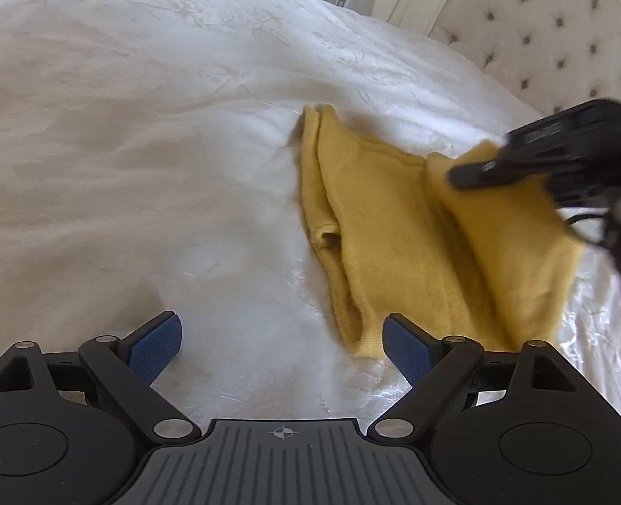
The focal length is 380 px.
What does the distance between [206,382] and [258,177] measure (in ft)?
0.473

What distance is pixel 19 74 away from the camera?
202 mm

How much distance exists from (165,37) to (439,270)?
1.126 feet

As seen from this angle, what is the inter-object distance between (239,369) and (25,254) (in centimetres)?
10.8

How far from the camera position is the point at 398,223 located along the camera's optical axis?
0.864ft

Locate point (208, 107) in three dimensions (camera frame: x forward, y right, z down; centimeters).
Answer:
(26.5, -7.8, -11.2)

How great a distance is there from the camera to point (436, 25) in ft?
3.713

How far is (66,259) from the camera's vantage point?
0.139 m

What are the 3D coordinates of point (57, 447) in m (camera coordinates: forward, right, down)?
(0.048, -0.044, 0.036)

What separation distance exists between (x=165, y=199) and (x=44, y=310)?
0.092m

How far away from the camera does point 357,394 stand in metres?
0.168

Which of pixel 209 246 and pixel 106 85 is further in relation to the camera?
pixel 106 85

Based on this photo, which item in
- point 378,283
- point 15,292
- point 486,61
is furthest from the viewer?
point 486,61

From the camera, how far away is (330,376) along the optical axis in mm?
169

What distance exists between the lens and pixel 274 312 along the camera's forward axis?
17.8 cm

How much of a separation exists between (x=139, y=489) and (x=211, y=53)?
38.3 cm

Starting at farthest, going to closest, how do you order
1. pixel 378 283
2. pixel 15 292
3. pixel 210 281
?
1. pixel 378 283
2. pixel 210 281
3. pixel 15 292

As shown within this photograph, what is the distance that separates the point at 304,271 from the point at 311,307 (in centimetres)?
2.4

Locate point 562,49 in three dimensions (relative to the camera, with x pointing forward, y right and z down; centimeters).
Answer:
(91.5, 88.7, -67.1)

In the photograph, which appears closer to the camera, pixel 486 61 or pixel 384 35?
pixel 384 35

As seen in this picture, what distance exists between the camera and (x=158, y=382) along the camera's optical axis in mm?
130

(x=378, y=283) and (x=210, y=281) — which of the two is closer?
(x=210, y=281)

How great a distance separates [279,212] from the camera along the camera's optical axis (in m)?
0.228
